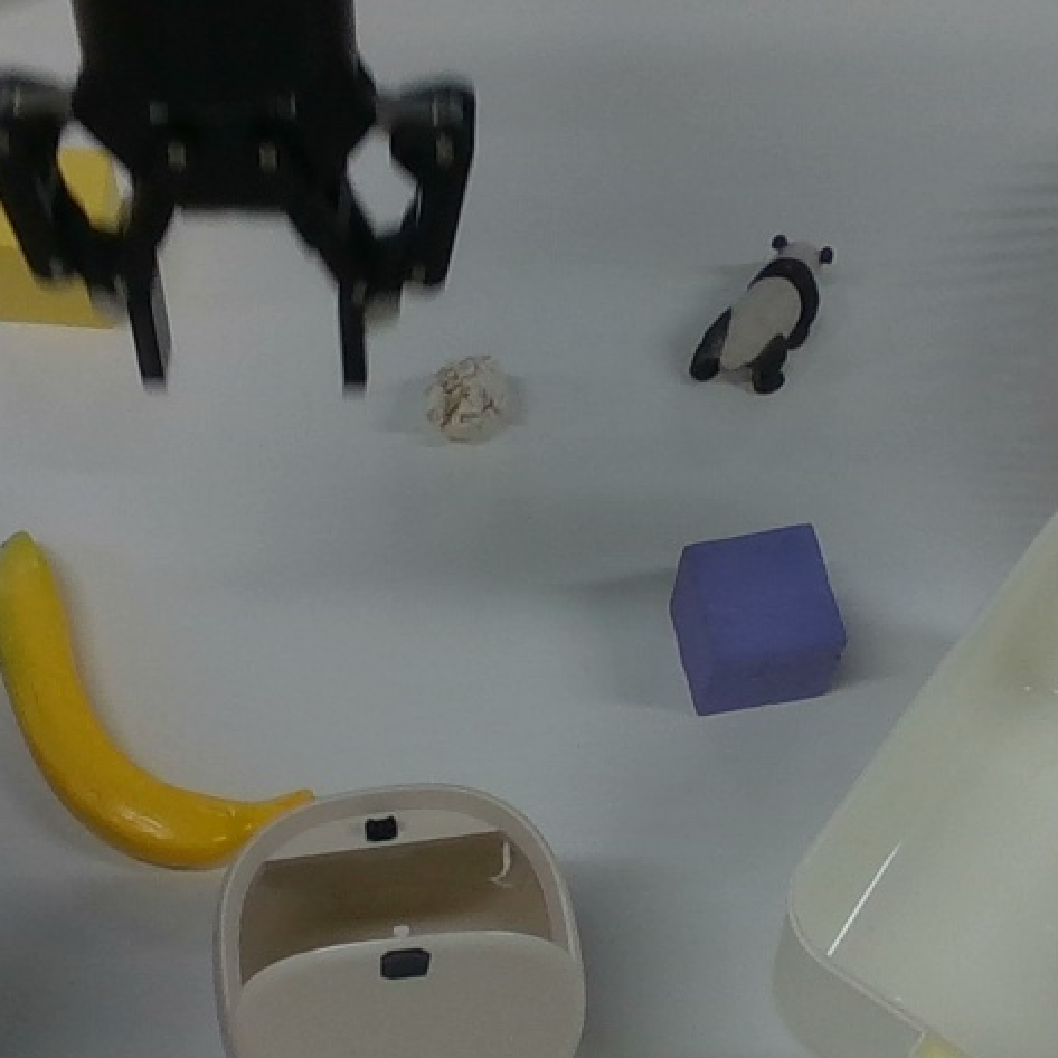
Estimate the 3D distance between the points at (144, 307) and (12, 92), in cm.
7.4
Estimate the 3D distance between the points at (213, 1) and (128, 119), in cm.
6.7
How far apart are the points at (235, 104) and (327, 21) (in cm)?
3.2
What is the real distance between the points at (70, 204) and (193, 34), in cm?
11.3
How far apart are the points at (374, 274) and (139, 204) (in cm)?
7.3
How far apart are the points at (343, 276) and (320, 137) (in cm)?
4.9
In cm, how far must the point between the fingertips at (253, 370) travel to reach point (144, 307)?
4.7
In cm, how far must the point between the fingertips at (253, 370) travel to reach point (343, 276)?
6.1
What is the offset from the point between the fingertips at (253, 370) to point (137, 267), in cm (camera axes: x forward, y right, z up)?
-4.9, -2.8, 2.3
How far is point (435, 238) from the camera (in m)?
0.580
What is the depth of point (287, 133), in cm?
55.1
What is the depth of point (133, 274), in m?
0.591
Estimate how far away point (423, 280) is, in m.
0.590
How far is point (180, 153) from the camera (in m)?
0.547
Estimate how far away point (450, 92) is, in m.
0.561
